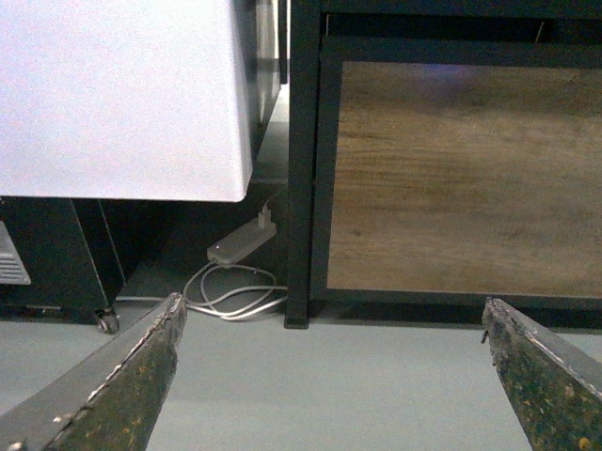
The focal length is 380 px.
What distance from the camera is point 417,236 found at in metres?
0.668

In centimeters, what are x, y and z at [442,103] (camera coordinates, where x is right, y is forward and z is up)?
(20.7, 54.5, 18.4)

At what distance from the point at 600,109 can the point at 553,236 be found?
0.716ft

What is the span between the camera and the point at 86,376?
6.8cm

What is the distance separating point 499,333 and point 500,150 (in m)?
0.568

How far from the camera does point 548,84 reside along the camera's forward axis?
0.523 metres

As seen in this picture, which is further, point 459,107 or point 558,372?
point 459,107

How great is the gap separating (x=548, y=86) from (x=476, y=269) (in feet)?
1.072

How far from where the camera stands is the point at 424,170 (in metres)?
0.600

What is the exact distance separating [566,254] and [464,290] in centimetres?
18.8

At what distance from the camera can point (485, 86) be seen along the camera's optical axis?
52.9 cm

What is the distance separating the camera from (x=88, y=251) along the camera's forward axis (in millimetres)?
727

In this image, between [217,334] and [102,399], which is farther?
[217,334]

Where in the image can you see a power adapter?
(236,246)

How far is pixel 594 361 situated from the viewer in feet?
0.240

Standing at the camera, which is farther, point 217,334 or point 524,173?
point 217,334

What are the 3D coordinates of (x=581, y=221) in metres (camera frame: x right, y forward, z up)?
(0.481, 0.636, 0.014)

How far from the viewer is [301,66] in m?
0.530
